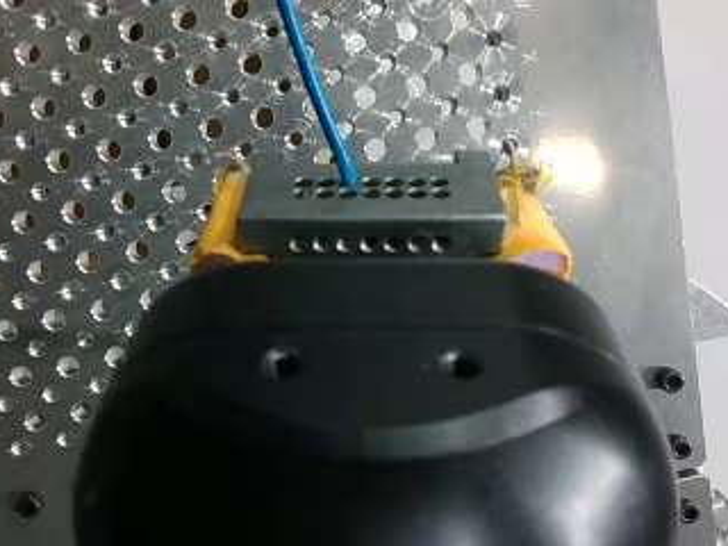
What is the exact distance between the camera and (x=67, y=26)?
0.25 m

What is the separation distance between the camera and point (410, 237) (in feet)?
0.40

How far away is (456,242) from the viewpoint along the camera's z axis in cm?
12.1

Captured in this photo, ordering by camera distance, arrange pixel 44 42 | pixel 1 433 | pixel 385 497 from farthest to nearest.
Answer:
pixel 1 433
pixel 44 42
pixel 385 497

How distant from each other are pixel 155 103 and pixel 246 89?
0.114 ft

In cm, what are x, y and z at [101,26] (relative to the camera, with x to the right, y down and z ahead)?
(-9.7, -9.1, 25.1)

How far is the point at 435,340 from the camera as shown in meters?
0.08

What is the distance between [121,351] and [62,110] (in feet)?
0.32

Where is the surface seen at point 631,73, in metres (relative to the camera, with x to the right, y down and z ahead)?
(0.101, -0.075, 0.261)

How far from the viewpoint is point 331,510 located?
0.07 m

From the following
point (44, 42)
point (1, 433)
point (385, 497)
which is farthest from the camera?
point (1, 433)

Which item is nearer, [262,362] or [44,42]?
[262,362]

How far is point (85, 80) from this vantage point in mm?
254

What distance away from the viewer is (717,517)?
12.88 inches

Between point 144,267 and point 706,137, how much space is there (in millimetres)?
233

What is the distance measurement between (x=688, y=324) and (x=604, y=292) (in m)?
0.04

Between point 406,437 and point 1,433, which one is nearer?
point 406,437

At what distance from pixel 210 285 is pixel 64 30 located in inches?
8.07

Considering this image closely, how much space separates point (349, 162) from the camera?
0.422 ft

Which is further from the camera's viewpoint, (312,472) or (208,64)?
(208,64)

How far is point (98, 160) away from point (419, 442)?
0.744 feet

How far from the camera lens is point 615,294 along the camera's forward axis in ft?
0.91

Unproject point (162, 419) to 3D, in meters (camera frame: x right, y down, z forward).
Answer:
(-0.022, 0.016, 0.075)
